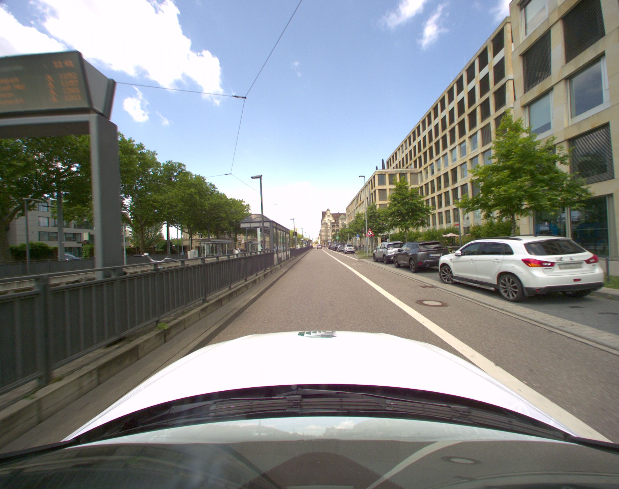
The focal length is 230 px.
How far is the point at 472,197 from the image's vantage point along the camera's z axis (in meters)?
11.3

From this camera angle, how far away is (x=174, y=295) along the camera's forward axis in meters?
3.93

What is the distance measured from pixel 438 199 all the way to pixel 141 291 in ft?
182

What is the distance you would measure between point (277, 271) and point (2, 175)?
26.1 metres

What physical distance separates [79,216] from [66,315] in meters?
42.5

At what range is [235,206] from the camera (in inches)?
2473

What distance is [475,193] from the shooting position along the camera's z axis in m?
11.1

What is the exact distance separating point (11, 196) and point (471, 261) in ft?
132

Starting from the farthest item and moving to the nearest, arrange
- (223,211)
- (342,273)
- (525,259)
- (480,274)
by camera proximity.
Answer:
(223,211)
(342,273)
(480,274)
(525,259)

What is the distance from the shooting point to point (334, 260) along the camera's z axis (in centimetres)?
2305

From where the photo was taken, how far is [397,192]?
2428 cm

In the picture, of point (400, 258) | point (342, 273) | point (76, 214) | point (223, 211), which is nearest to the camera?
point (342, 273)

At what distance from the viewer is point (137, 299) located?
314 cm

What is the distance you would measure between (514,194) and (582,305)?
6.08 meters

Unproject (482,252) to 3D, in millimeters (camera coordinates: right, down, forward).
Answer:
(4971, 281, 6850)

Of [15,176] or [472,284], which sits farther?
[15,176]

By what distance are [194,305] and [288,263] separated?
12.9m

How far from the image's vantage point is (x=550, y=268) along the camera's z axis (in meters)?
5.24

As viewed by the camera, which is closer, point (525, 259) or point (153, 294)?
point (153, 294)

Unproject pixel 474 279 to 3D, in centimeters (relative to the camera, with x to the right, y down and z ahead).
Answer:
(492, 109, 709)

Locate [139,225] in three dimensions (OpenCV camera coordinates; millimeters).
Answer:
(-31323, -3052, 41653)

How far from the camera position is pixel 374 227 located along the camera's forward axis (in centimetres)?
3518

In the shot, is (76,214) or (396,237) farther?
(396,237)
